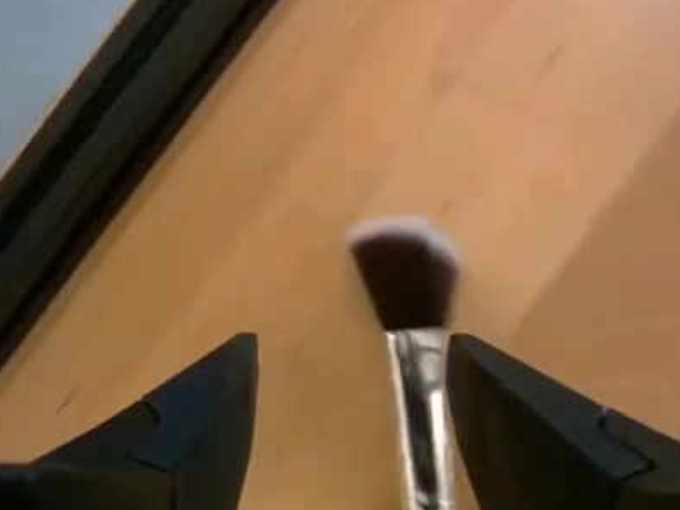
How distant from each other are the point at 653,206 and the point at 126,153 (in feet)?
0.411

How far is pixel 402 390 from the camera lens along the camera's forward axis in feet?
0.414

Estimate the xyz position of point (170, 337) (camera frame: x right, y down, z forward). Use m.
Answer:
(-0.042, 0.020, 0.135)

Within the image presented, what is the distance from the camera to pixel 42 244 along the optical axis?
0.134 m

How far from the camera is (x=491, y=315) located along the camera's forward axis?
0.425 ft

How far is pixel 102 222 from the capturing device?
0.460ft

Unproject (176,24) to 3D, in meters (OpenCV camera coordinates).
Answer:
(-0.040, -0.056, 0.133)

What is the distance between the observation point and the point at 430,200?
0.134 metres

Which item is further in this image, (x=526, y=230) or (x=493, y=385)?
(x=526, y=230)

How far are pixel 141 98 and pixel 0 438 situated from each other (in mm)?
94

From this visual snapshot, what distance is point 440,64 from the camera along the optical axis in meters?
0.139

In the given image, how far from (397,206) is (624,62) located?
6.2cm

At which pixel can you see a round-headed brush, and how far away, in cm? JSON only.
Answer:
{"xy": [416, 378], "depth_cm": 12.6}

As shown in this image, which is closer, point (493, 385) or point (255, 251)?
point (493, 385)

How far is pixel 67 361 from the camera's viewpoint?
13.6 centimetres

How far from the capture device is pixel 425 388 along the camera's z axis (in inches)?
4.95

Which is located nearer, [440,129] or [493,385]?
[493,385]

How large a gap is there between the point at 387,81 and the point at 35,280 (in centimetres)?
10.2
